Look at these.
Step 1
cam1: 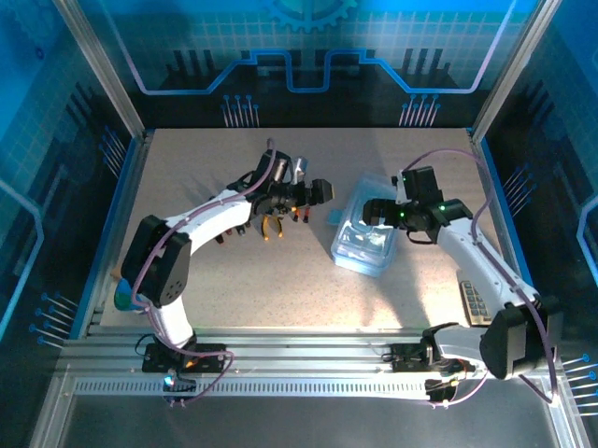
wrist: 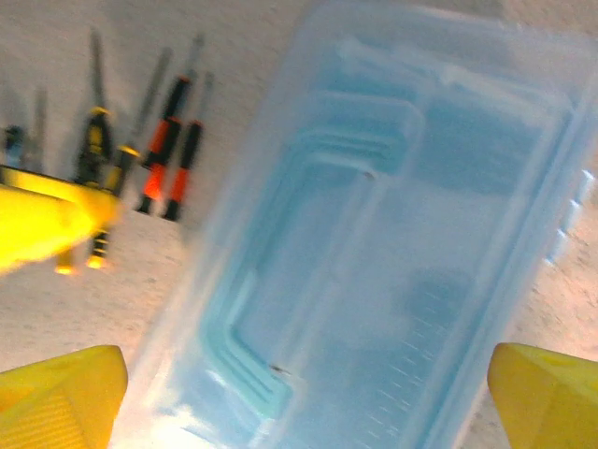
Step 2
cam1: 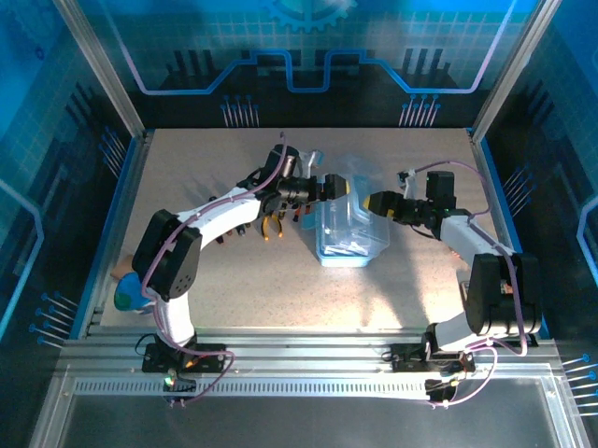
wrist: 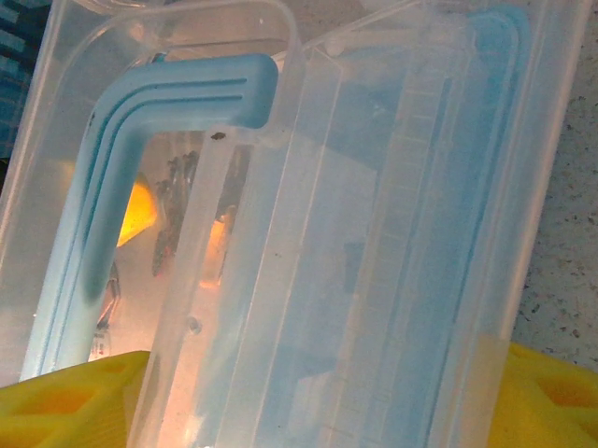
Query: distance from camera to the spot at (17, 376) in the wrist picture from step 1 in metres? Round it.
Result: Somewhere near 0.07 meters.
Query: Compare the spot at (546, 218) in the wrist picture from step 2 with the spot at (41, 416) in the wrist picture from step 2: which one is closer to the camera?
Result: The spot at (41, 416) in the wrist picture from step 2 is in front.
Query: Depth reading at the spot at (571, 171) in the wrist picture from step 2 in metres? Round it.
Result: Depth: 0.17 meters.
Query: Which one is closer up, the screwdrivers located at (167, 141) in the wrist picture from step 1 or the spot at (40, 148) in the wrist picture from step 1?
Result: The screwdrivers located at (167, 141) in the wrist picture from step 1 is closest.
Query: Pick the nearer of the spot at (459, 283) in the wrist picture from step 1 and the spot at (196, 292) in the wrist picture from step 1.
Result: It's the spot at (459, 283) in the wrist picture from step 1.
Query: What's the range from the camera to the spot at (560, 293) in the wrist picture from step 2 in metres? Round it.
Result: Estimated at 0.16 meters.
